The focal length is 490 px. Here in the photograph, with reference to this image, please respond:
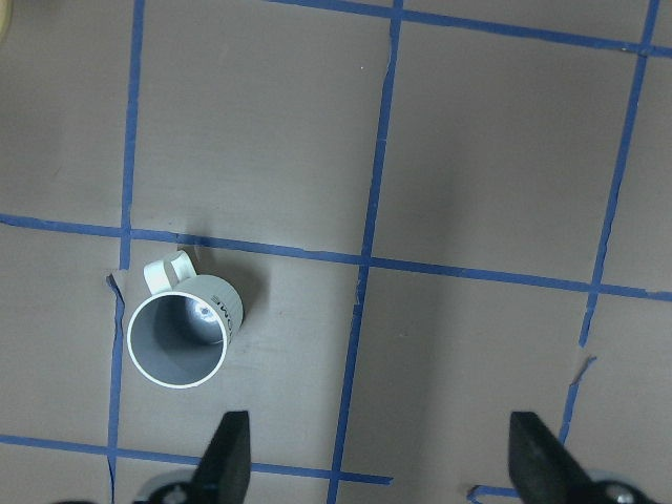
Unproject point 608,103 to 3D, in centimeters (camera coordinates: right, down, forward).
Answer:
(26.4, -14.8, 47.6)

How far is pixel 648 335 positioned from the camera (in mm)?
509

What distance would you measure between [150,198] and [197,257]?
0.075 meters

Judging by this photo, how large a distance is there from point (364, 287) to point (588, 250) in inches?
9.09

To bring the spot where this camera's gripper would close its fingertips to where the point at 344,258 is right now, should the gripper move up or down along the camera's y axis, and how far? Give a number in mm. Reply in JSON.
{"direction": "up", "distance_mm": 52}

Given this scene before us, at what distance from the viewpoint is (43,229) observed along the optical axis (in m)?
0.494

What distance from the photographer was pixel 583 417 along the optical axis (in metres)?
0.522

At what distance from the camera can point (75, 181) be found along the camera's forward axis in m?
0.487

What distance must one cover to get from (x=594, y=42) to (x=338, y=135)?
0.861ft

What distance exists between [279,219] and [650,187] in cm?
37.4

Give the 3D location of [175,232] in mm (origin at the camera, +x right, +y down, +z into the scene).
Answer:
(-166, -22, 496)

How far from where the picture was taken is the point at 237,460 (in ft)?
0.428

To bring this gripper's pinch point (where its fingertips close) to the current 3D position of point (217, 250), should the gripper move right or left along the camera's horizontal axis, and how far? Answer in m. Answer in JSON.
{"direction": "left", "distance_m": 0.136}

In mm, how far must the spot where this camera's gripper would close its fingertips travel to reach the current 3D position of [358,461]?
406

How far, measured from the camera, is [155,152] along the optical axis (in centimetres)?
48.4

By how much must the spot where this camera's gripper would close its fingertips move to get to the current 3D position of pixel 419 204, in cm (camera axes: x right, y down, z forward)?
(6.9, -10.8, 33.0)

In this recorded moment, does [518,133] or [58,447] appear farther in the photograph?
[58,447]

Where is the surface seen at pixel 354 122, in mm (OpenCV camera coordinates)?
(15, -130, 479)

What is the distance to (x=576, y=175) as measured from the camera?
486 mm

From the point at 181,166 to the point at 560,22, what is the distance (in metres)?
0.394

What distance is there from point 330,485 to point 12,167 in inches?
18.43

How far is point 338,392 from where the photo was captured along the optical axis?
1.701 ft

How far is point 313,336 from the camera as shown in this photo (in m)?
0.510
